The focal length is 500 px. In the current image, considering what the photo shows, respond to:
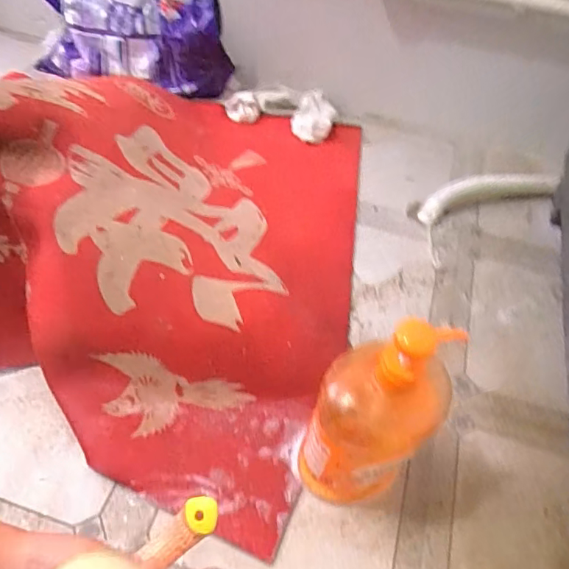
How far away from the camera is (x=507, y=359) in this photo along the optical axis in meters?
0.69

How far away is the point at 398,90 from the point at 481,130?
0.18 meters

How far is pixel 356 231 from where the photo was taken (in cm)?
81.3

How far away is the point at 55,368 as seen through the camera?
59.5 centimetres

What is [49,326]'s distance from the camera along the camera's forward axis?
1.953 ft

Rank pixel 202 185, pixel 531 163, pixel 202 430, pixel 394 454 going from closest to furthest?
pixel 394 454 < pixel 202 430 < pixel 202 185 < pixel 531 163

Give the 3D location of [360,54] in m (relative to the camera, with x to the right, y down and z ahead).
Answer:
(0.157, -0.477, 1.027)

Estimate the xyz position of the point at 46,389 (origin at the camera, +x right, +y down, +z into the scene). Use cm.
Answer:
(-28.5, 12.6, 60.5)

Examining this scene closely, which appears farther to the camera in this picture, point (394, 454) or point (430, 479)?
point (430, 479)

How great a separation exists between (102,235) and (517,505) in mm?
551

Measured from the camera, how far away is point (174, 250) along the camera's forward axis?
0.60 metres

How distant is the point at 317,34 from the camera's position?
1020 mm

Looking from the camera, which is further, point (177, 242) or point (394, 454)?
point (177, 242)

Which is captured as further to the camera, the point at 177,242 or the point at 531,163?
the point at 531,163

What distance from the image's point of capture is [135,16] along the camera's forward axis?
951 mm

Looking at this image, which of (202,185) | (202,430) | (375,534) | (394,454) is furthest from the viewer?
(202,185)

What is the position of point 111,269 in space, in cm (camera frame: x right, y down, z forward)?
(-19.8, -1.8, 57.7)

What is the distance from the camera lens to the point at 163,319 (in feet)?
1.93

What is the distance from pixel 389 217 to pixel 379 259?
0.10m

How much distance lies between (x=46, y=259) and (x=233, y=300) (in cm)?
22.0

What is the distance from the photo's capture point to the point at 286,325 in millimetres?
617

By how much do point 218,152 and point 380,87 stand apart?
42.0 centimetres

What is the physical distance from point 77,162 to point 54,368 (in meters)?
0.24
